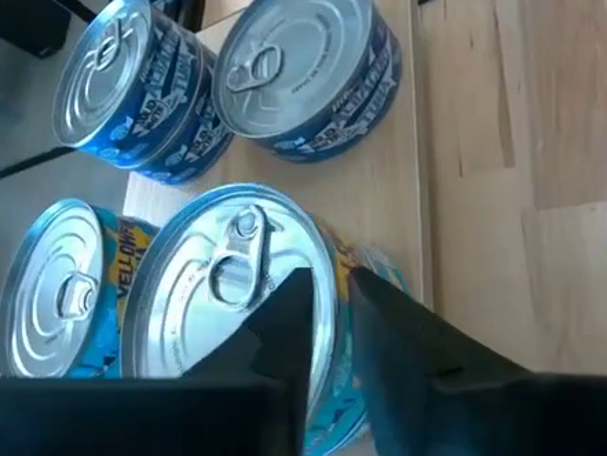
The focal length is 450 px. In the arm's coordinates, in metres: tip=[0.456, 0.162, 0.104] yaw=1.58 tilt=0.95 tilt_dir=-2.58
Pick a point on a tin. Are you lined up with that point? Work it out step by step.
Tin: pixel (309, 68)
Where the gripper would land if it went straight down: (340, 291)
Gap right in the image ≈ -0.027 m
Gap up in the image ≈ 0.104 m
Image right, in the arm's axes = (cos(yaw), sin(yaw)) = (cos(1.58), sin(1.58)) = (-0.009, 1.000)
Image up, in the arm's axes = (-sin(yaw), cos(yaw)) = (-1.000, -0.009)
Move = gap right * image right + gap up * image up = -0.027 * (-0.009, 1.000) + 0.104 * (-1.000, -0.009) = (-0.104, -0.028) m
Target = tip + move = (0.456, 0.162) + (-0.104, -0.028) = (0.352, 0.134) m
Length of the move = sqrt((-0.104)^2 + (-0.028)^2) = 0.108 m
Lined up (within 0.02 m)? 0.108 >= 0.02, so no
